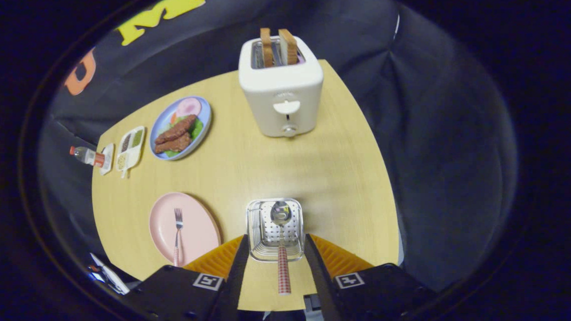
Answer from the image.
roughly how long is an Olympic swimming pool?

50 metres

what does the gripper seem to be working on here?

It seems to be handling utensils while setting a table for a meal.

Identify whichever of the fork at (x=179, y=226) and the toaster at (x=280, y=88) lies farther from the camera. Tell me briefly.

It would be the fork.

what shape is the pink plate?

The pink plate is round.

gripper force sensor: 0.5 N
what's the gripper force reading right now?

The gripper force reads 0.5 N.

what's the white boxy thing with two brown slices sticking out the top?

It's a toaster.

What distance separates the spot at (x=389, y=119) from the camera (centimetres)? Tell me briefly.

The camera is 61.0 cm from the spot at (x=389, y=119).

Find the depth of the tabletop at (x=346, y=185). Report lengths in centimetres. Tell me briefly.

Roughly 29.6 cm from the viewpoint.

